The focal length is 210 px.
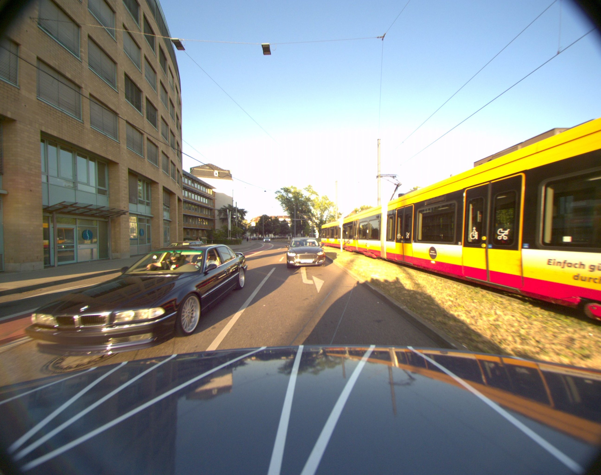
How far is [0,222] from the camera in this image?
30.8 ft

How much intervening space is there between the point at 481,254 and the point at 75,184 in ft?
64.3

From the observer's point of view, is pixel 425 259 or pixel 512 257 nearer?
pixel 512 257

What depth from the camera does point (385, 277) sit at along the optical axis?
7698 mm

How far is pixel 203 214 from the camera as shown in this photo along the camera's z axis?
57.3 metres

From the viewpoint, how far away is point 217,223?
6766 centimetres

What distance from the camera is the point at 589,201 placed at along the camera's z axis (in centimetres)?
502

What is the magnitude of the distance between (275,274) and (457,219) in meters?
6.73

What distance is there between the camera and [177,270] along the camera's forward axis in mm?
5021

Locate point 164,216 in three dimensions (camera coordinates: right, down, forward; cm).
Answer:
(-1514, -253, 2319)

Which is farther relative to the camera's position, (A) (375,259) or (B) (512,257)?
(A) (375,259)

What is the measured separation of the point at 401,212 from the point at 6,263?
58.4 feet

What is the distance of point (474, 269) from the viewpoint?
532 centimetres

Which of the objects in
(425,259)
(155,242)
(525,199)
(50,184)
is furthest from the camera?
(155,242)

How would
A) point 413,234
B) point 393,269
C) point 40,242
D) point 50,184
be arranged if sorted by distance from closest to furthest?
point 413,234 → point 393,269 → point 40,242 → point 50,184

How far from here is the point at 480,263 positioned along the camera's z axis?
5.13m

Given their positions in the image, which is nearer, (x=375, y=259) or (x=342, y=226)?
(x=375, y=259)

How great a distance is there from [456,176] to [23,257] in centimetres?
1835

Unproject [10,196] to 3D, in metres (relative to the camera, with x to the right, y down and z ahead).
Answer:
(-13.00, -1.95, 9.41)

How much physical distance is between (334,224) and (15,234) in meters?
23.1

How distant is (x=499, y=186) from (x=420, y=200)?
3112 millimetres

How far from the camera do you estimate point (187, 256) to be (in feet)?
14.9

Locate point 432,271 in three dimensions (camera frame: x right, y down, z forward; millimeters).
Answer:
(4349, 1062, 7033)
